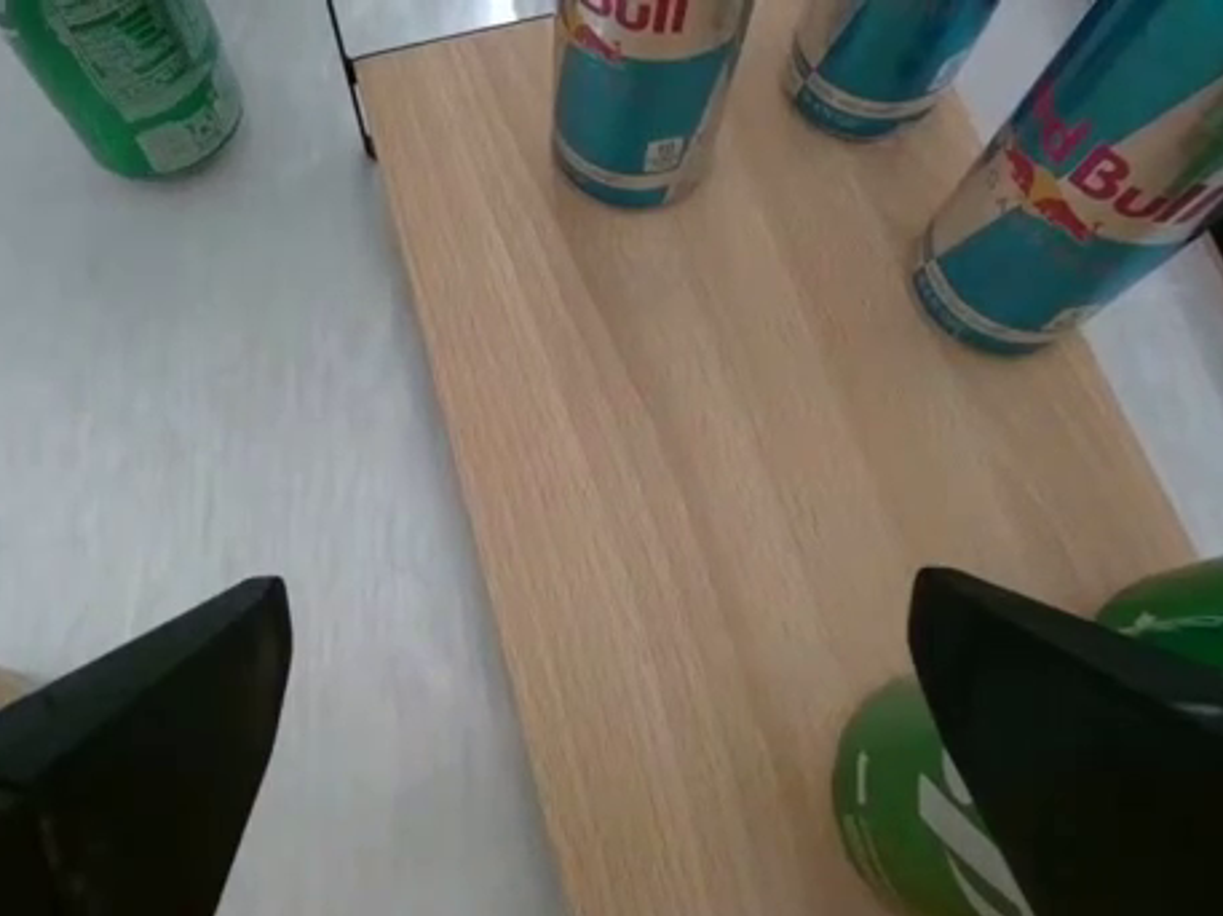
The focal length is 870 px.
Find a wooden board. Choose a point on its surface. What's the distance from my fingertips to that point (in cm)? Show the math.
Where the fingertips would meet: pixel (601, 631), depth ≈ 10.9 cm
Wooden board: pixel (734, 539), depth ≈ 24.6 cm
Forward = object depth − fingertip depth = 24.6 − 10.9 = 13.7 cm
Right of the fingertips ≈ 5.1 cm
Down from the fingertips ≈ -0.3 cm
Straight-line distance = √(forward² + right² + down²) = √(13.7² + 5.1² + (-0.3)²) = 14.6 cm
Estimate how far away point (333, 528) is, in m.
0.30
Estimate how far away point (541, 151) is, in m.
0.29
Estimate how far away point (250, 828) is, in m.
0.27
